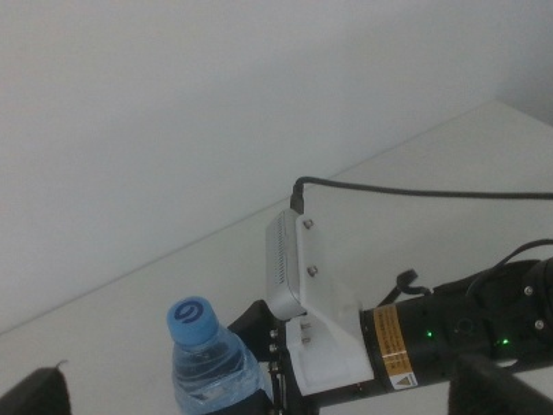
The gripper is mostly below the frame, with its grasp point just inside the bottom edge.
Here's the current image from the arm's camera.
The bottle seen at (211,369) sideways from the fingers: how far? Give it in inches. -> Close to 0.9 inches to the left.
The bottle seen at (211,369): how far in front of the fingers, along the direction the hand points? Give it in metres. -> Estimated 0.237 metres.
